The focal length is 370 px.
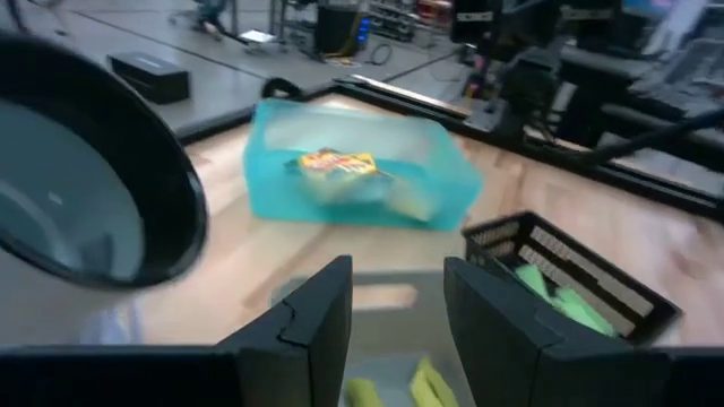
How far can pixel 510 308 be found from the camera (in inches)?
2.83

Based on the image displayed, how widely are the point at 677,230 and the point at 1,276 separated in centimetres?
71.1

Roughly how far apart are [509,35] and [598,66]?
0.637 m

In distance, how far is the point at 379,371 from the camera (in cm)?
26.1

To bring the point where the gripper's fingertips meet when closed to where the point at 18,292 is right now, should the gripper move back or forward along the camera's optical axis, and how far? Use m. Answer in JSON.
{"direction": "forward", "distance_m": 0.021}

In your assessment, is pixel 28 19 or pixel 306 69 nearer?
pixel 28 19

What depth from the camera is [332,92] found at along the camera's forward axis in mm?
766

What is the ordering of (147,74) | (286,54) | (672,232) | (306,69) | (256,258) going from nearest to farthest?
(256,258) → (672,232) → (147,74) → (306,69) → (286,54)

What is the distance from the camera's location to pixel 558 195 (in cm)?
56.0

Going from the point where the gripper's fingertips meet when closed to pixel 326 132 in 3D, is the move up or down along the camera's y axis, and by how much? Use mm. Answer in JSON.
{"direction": "up", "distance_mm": 125}

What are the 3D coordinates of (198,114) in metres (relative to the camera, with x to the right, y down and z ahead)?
(-1.148, -0.635, 2.511)

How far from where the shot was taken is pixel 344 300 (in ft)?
0.286

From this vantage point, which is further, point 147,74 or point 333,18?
point 333,18

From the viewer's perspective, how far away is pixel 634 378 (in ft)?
0.132

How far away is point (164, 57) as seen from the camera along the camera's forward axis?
340.9 centimetres

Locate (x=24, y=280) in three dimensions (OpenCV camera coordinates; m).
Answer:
(-0.122, 0.027, 0.130)

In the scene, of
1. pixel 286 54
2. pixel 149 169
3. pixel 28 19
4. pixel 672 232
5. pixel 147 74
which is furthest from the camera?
pixel 286 54

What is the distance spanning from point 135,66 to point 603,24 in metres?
2.877

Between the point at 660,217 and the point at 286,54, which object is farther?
the point at 286,54

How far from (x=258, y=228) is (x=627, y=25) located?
1217 millimetres

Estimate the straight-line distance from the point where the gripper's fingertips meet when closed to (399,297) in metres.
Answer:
0.225

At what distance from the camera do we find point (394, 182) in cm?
37.0

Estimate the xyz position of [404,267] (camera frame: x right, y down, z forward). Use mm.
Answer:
(39, 59, 360)

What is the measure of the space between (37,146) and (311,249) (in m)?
0.219

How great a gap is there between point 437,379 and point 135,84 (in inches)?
117.29

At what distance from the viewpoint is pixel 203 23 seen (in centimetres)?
399.3

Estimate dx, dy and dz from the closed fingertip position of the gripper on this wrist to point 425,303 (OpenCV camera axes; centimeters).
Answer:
(3.3, 5.0, 15.0)
